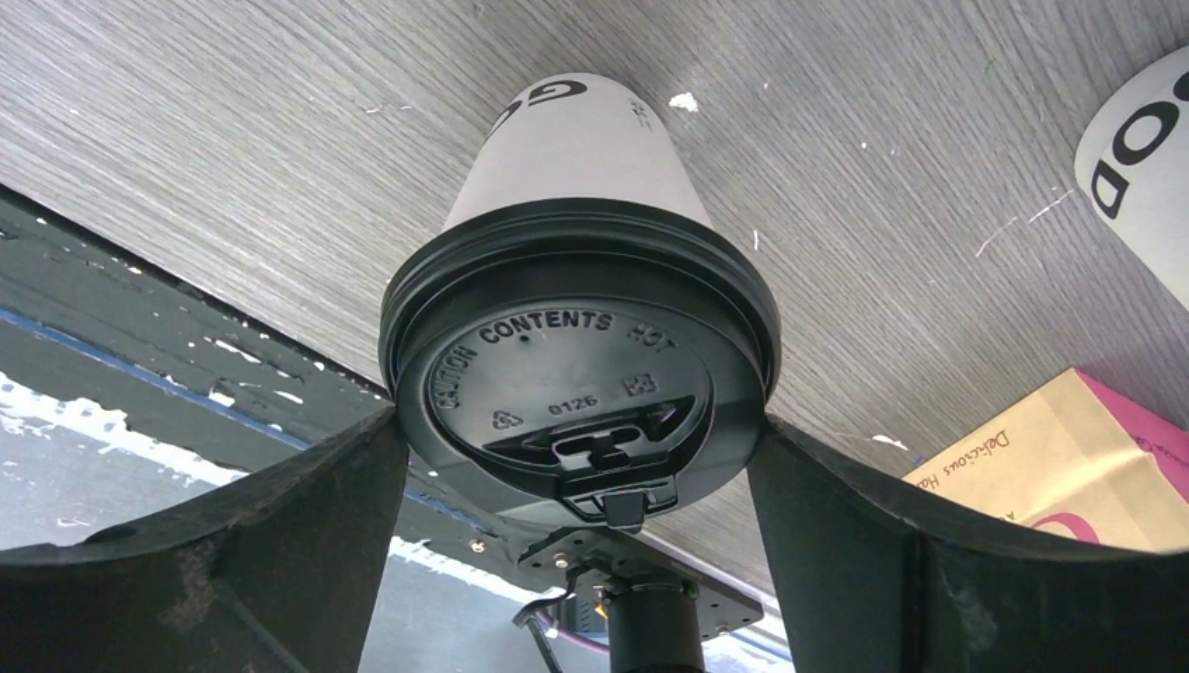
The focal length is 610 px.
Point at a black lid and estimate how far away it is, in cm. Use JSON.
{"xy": [579, 323], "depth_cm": 11.0}
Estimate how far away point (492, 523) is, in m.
0.381
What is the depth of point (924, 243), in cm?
24.6
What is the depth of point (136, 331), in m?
0.267
